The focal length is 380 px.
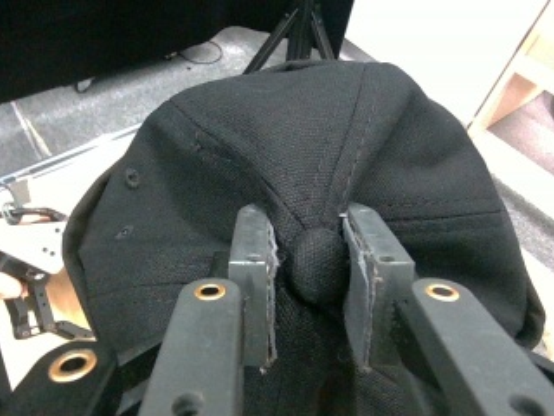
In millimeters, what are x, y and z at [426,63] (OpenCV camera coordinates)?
(607, -587, 1526)

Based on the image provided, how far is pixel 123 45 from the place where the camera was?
57.01 inches

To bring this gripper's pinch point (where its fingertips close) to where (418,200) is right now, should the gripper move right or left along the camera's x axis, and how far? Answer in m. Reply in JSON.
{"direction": "right", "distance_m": 0.038}

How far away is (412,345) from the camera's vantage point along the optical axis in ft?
0.218

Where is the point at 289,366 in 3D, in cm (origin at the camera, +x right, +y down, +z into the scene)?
(0.3, 4.0, 9.6)

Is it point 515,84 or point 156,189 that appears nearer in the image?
point 156,189

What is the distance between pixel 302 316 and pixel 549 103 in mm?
2131

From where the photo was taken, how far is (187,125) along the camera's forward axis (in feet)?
0.430

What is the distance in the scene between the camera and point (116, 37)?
1.405 meters

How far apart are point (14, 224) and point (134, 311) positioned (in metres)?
0.300

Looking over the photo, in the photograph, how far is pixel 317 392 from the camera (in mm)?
99

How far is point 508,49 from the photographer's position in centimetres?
125.8

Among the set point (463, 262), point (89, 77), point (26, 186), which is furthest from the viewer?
point (89, 77)

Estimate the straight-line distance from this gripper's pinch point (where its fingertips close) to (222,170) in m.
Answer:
0.032

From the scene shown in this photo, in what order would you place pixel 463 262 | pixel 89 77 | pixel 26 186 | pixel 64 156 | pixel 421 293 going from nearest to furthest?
pixel 421 293, pixel 463 262, pixel 26 186, pixel 64 156, pixel 89 77

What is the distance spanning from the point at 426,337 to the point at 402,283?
0.051 feet

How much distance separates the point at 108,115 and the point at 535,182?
1680mm

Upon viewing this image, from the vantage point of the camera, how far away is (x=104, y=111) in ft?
4.879

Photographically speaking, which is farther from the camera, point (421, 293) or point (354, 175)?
point (354, 175)

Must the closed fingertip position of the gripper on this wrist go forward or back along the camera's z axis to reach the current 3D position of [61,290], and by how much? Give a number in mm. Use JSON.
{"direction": "forward", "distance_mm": 316}

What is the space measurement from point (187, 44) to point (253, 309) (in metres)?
1.757

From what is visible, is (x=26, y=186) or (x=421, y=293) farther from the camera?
(x=26, y=186)

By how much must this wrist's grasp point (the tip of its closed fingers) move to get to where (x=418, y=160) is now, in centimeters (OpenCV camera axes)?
(4.2, -2.3, 2.1)

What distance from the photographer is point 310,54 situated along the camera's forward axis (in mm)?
1615

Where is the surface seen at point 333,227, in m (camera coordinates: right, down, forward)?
(0.015, 0.005, 0.101)

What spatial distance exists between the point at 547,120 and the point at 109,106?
1.884m

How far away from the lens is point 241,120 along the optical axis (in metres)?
0.123
